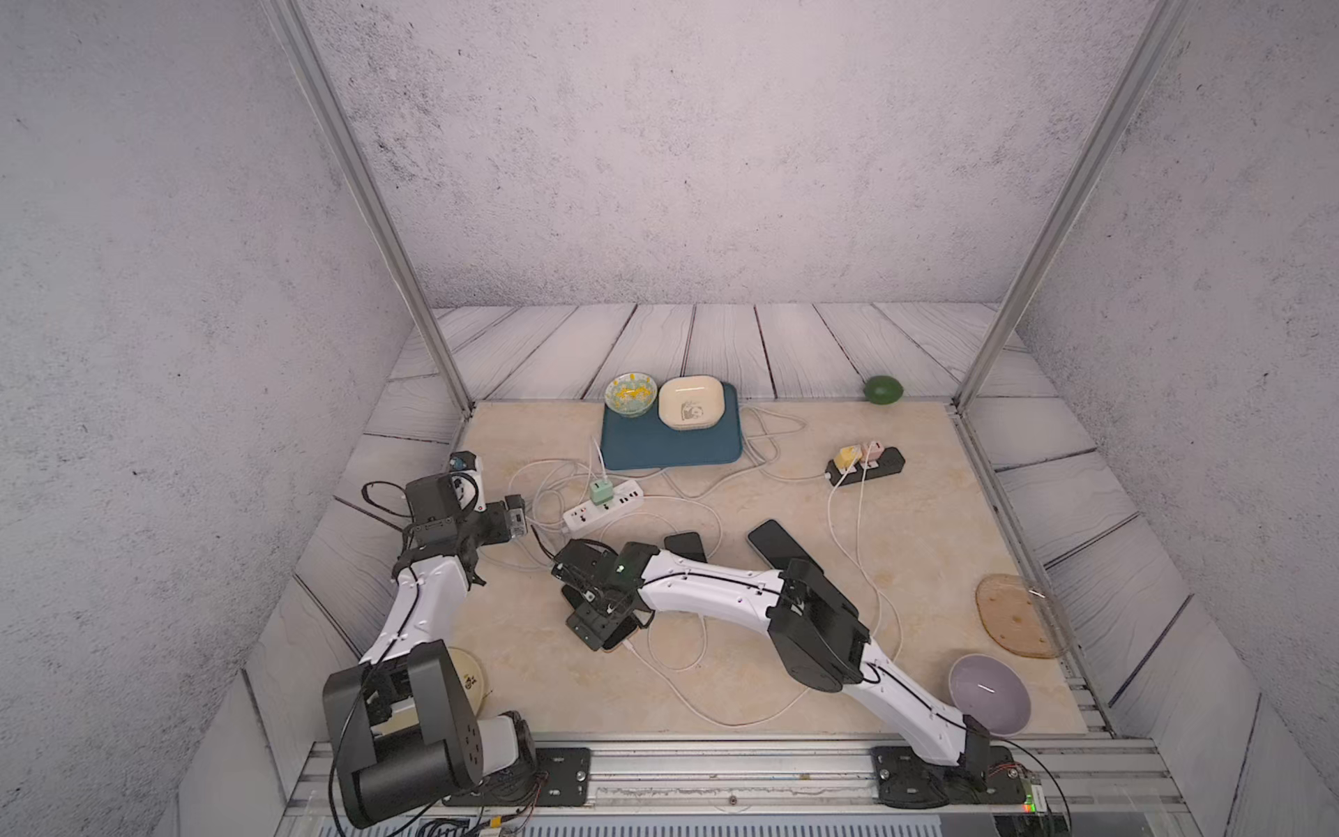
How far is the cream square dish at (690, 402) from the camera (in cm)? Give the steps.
True span ~ 15.2 cm
Opposite edges: (656, 402), (724, 402)
Span in the image = 724 - 656 = 68 px
Focal length ~ 530 px
Depth = focal length * true span / span in the image = 530 * 15.2 / 68 = 118.5 cm
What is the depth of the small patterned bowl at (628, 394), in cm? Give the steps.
True span ~ 11.9 cm
Opposite edges: (602, 394), (655, 394)
Span in the image = 655 - 602 = 53 px
Depth = focal length * true span / span in the image = 530 * 11.9 / 53 = 119.0 cm
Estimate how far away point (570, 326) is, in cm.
112.3
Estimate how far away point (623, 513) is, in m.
1.026
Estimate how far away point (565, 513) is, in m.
1.014
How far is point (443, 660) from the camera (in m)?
0.440
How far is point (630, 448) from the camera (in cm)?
114.1
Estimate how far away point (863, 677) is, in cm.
58.0
